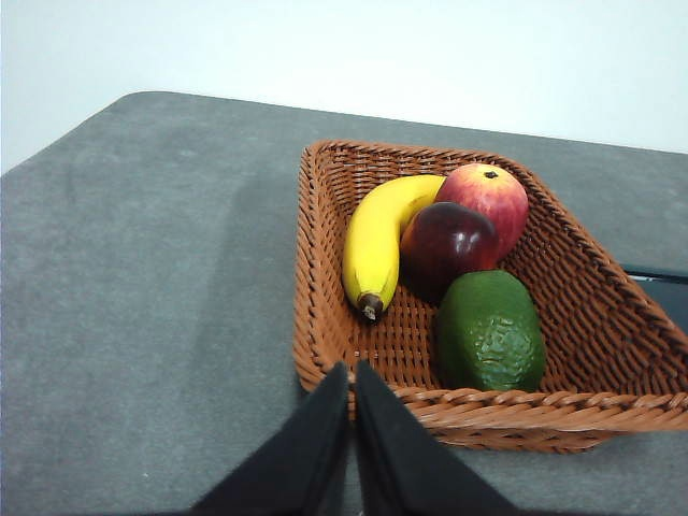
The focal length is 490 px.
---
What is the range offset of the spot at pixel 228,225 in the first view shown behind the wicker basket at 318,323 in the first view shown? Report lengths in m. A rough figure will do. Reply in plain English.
About 0.19 meters.

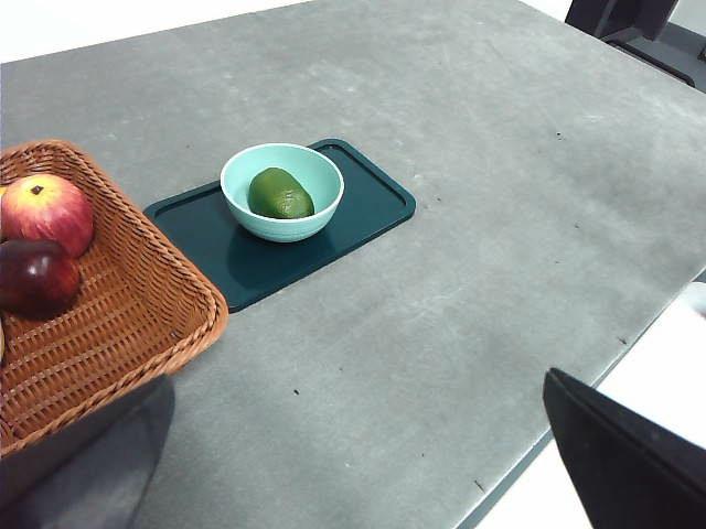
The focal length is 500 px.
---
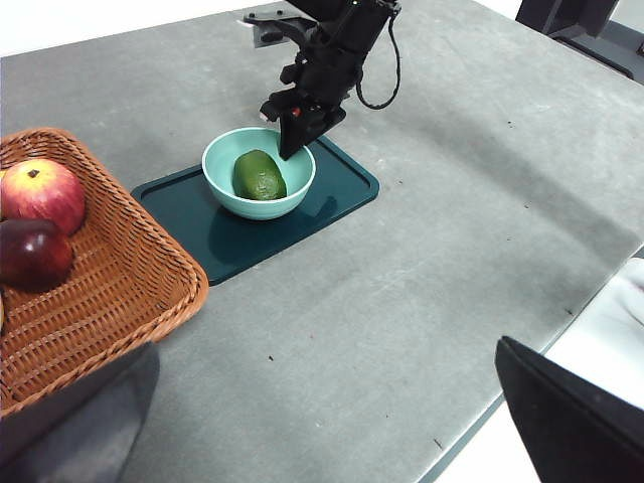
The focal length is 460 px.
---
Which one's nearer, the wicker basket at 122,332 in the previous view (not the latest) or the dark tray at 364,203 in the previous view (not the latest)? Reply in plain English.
The wicker basket sits closer.

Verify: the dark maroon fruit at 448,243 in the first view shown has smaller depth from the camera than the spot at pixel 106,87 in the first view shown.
yes

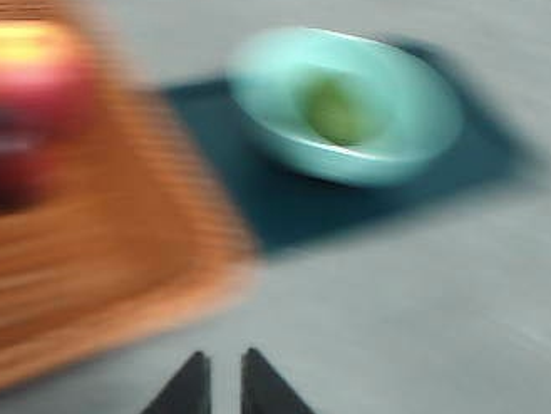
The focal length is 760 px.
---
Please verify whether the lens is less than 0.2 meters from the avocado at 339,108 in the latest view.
no

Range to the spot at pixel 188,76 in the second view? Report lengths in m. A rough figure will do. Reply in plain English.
Roughly 0.72 meters from the viewpoint.

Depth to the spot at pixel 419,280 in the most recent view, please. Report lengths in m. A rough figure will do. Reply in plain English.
I'd estimate 0.49 meters.

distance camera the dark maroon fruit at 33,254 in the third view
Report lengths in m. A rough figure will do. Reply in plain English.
0.38 meters.

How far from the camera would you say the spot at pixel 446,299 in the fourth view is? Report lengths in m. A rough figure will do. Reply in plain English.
About 0.48 meters.

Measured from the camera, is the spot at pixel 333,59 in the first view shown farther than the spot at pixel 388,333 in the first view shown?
yes

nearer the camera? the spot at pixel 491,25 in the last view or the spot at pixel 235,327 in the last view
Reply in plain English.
The spot at pixel 235,327 in the last view is in front.

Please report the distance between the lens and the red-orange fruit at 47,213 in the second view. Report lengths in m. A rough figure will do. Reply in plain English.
0.41 meters, roughly.

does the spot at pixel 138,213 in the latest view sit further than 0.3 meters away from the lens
yes

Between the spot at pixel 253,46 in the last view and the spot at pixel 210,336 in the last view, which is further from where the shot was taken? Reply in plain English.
the spot at pixel 253,46 in the last view

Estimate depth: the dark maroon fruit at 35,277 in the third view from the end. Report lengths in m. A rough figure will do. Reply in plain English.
Around 0.38 meters.

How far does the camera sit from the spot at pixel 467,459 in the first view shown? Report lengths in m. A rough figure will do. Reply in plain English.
0.25 meters or so.

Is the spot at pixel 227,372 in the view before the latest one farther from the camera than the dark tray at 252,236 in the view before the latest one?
no

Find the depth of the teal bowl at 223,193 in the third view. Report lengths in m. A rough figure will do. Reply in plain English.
It's 0.47 meters away.

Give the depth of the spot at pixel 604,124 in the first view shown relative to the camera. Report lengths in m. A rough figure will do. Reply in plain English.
That's 0.73 meters.

